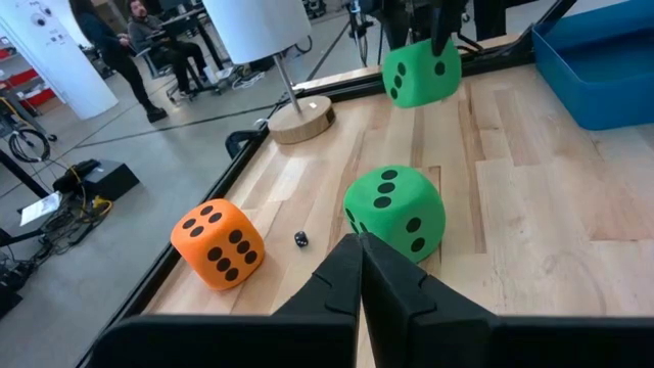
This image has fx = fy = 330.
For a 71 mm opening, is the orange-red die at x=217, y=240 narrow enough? No
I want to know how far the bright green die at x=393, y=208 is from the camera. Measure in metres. About 0.302 m.
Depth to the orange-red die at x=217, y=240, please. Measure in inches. I'd estimate 14.3 in.
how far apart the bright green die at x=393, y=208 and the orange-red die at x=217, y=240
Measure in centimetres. Estimated: 19.6 cm.
